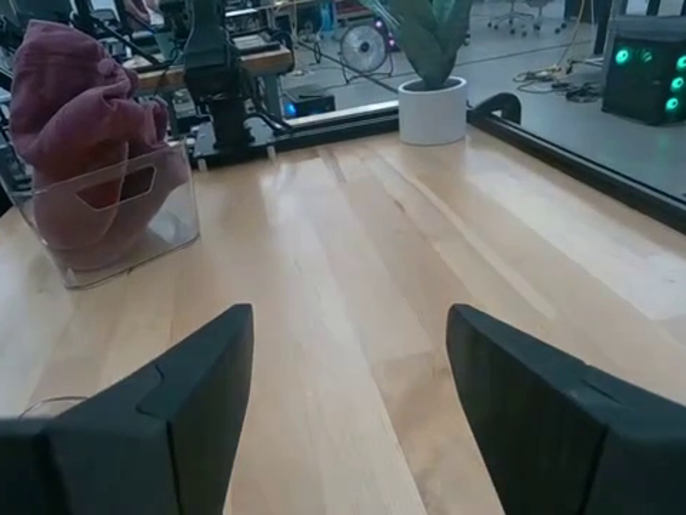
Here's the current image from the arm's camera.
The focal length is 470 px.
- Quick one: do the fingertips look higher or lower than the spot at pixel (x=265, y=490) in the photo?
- Higher.
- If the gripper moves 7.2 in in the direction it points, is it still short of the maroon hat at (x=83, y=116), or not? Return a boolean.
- True
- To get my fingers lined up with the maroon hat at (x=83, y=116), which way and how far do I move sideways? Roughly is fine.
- 0.20 m to the left.
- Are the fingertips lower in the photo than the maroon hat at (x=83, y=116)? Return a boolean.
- True.
